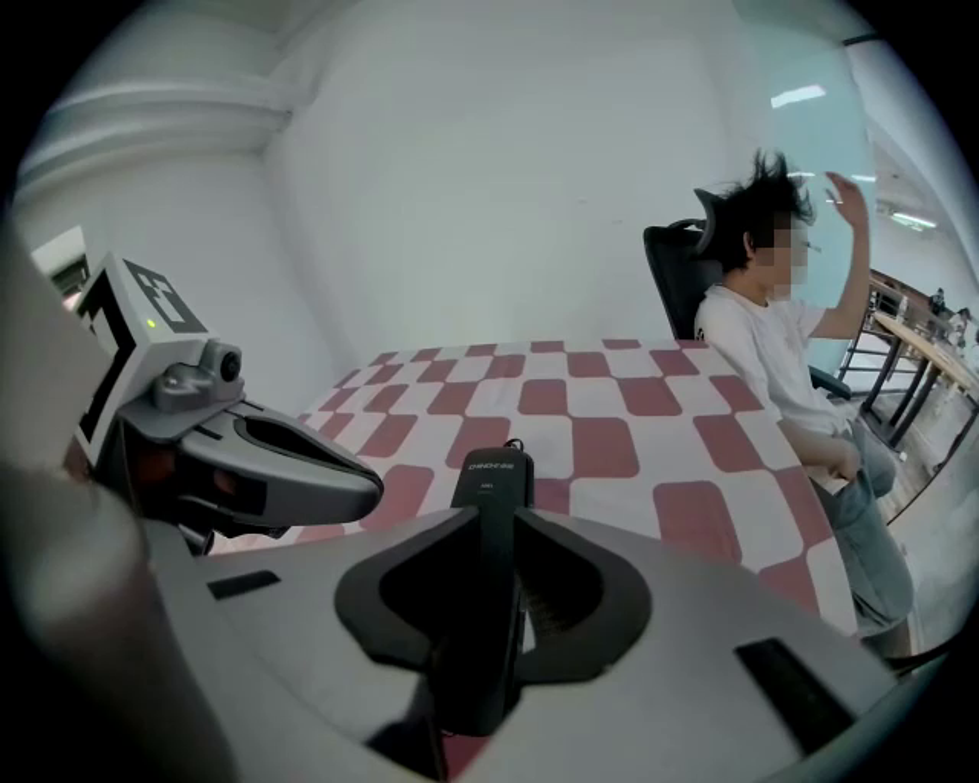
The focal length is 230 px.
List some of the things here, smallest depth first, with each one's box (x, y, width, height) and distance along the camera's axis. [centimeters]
- checkered tablecloth: [229, 340, 628, 293], 20.8 cm
- black office chair: [644, 190, 208, 209], 40.4 cm

